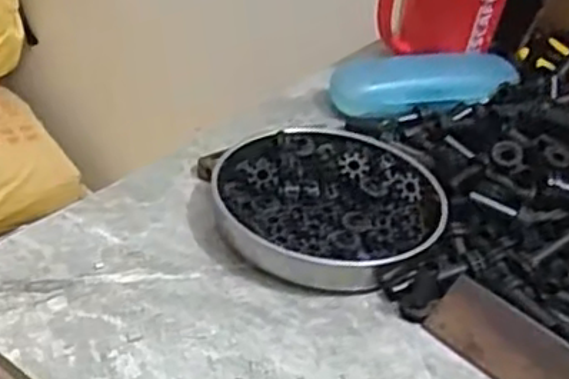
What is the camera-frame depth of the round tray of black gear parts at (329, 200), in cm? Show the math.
Edges: (212, 211), (448, 211)
Real size across the line of sight ≈ 14.6 cm
Size in pixels = 448 - 212 = 236 px
Focal length ≈ 840 px
Depth = focal length × real size / size in pixels = 840 × 14.6 / 236 = 52.0 cm
